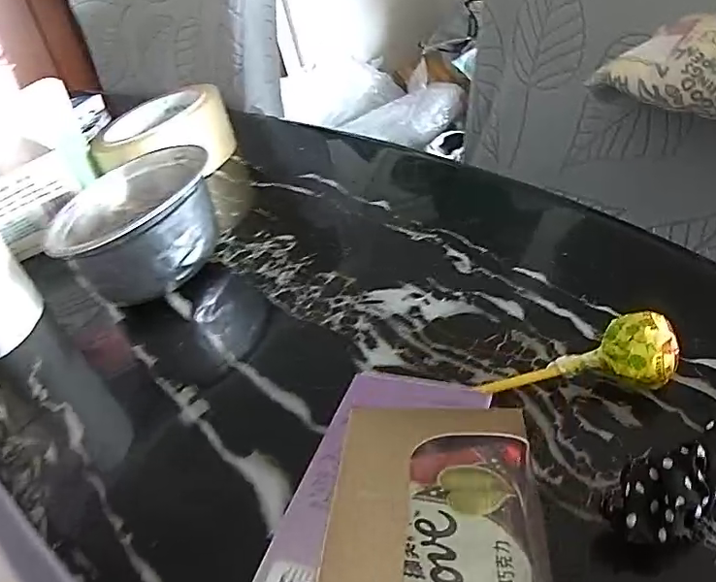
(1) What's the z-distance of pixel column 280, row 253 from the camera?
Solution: Approximately 12.3 inches.
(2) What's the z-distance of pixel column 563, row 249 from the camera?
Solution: Approximately 10.5 inches.
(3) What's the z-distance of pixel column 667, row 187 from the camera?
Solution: Approximately 15.3 inches.
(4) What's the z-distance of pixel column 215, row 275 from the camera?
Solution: Approximately 12.3 inches.
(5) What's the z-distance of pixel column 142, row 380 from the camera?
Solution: Approximately 10.4 inches.
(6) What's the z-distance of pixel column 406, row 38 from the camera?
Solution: Approximately 84.5 inches.
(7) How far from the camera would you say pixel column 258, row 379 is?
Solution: Approximately 9.6 inches.
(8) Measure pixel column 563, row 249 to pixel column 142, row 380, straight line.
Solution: Close to 8.0 inches.
